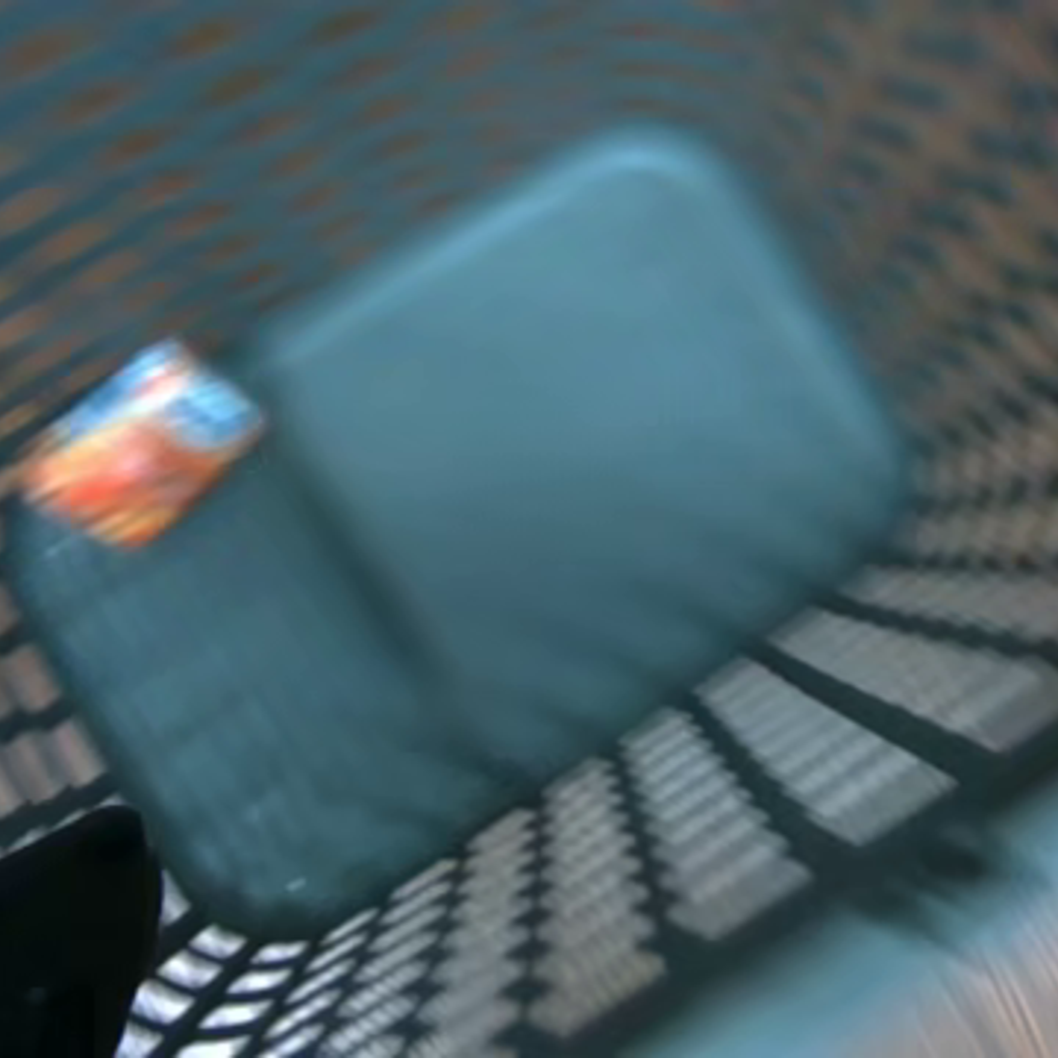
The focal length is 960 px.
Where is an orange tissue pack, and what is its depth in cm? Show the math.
Location: (160, 427)
Edge pixels: (68, 519), (214, 373)
Size in pixels = sqrt((214 - 68)^2 + (519 - 373)^2) = 206 px
Physical size ≈ 7.8 cm
Depth = focal length * physical size / size in pixels = 960 * 7.8 / 206 = 36.3 cm
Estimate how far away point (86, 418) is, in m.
0.360
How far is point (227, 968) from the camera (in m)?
0.355
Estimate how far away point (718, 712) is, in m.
0.345
